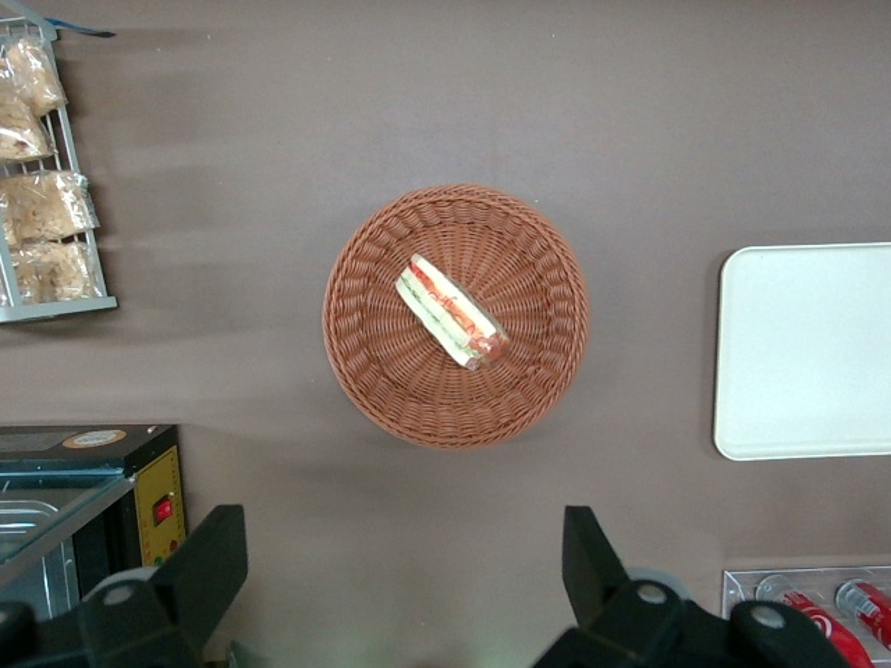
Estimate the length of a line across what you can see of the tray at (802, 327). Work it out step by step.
Physical size ≈ 25.4 cm
Opposite edges: (802, 247), (802, 457)
Size in pixels = 457 − 247 = 210 px
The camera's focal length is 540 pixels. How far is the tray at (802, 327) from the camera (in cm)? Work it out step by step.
Distance = focal length × physical size / size in pixels = 540 × 25.4 / 210 = 65.3 cm
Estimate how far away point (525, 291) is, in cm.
60.4
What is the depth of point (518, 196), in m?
0.60
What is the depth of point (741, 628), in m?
0.09
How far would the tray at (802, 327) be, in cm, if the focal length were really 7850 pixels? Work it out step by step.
Distance = focal length × physical size / size in pixels = 7850 × 25.4 / 210 = 949.5 cm
